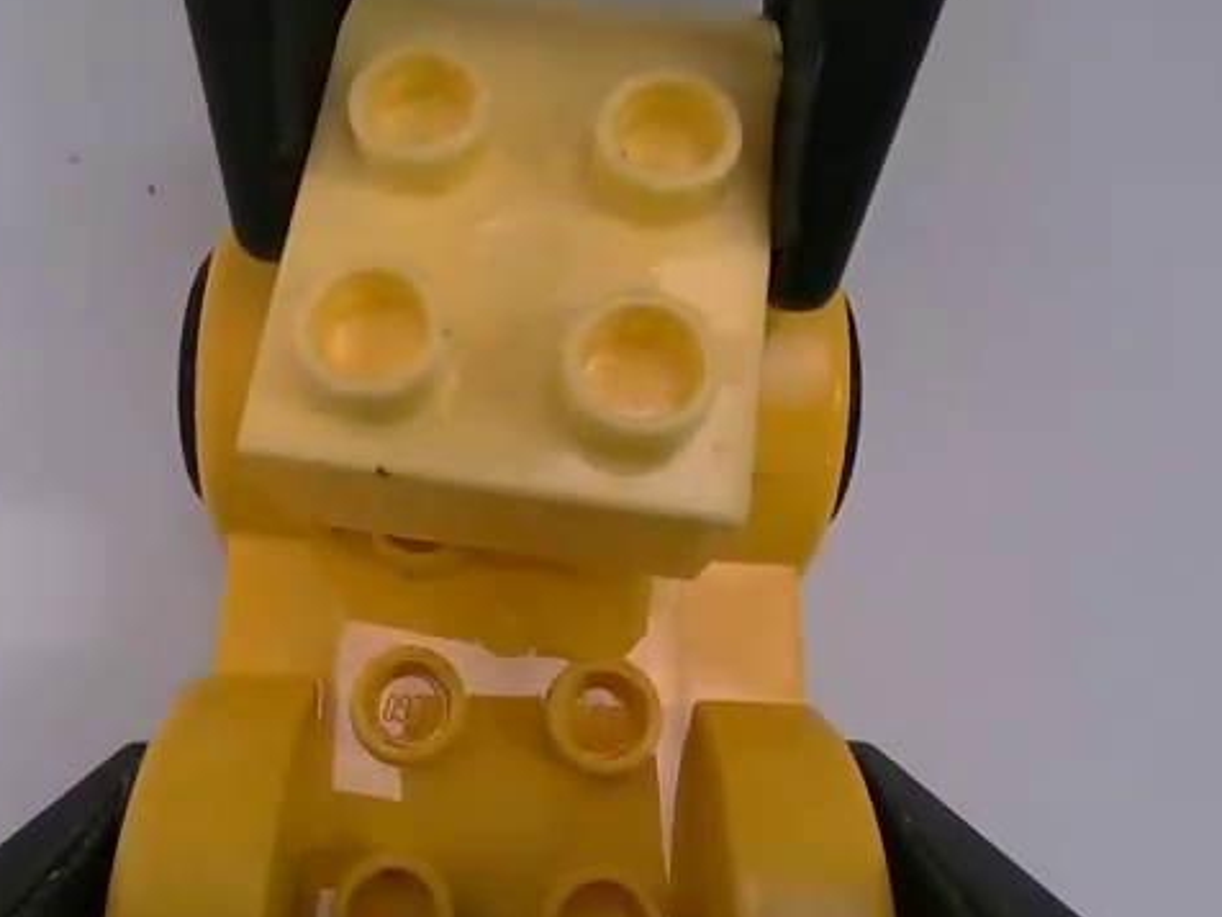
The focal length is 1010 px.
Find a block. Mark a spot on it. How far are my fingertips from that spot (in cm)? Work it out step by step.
Where the fingertips would meet: pixel (481, 805), depth ≈ 9.5 cm
Block: pixel (509, 360), depth ≈ 6.4 cm
Forward = object depth - fingertip depth = 6.4 - 9.5 = -3.1 cm
Right of the fingertips ≈ 0.2 cm
Down from the fingertips ≈ -4.0 cm
Straight-line distance = √(forward² + right² + down²) = √((-3.1)² + 0.2² + (-4.0)²) = 5.1 cm
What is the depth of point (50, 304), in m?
0.119
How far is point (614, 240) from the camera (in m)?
0.067
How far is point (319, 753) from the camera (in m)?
0.082
